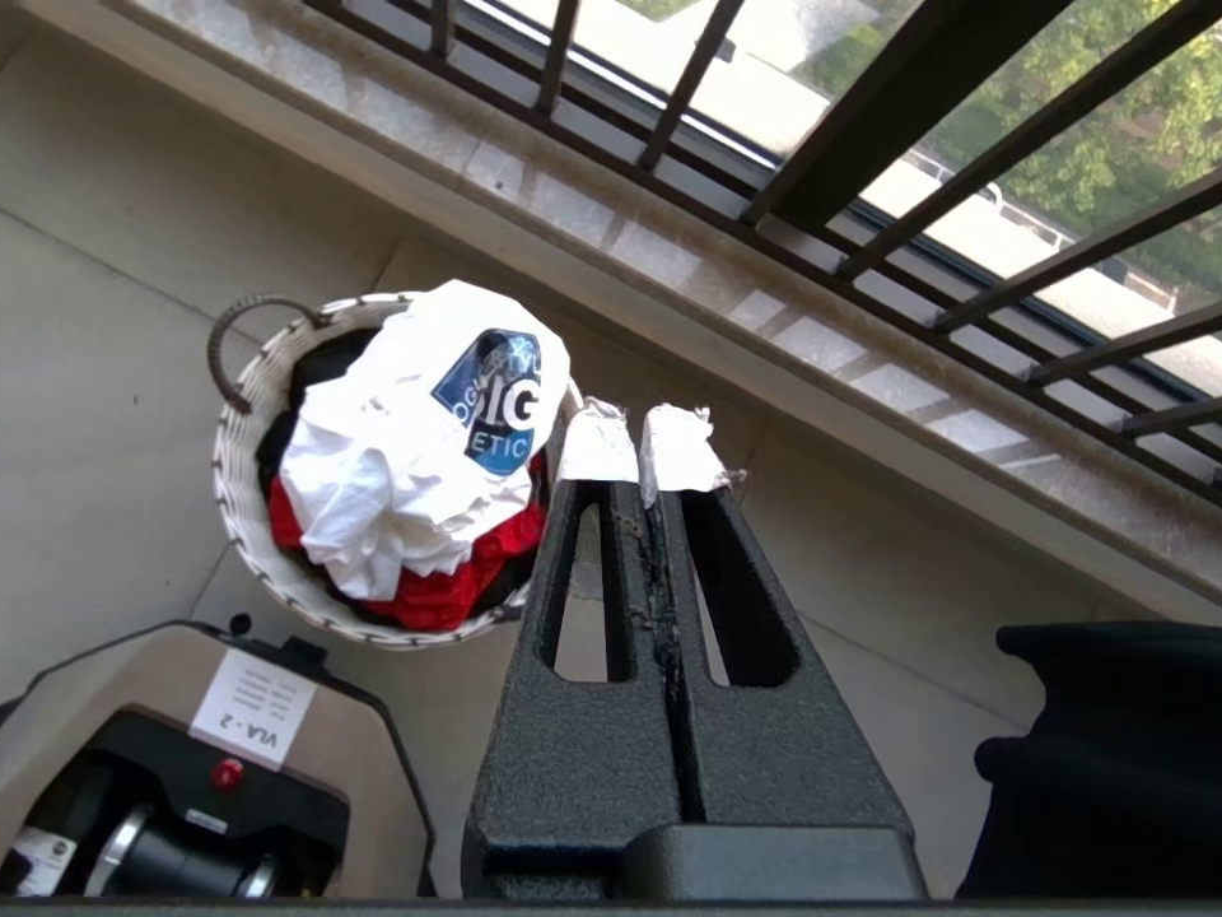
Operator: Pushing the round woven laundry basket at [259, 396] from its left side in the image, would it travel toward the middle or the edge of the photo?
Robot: the middle
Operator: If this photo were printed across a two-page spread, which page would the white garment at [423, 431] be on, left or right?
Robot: left
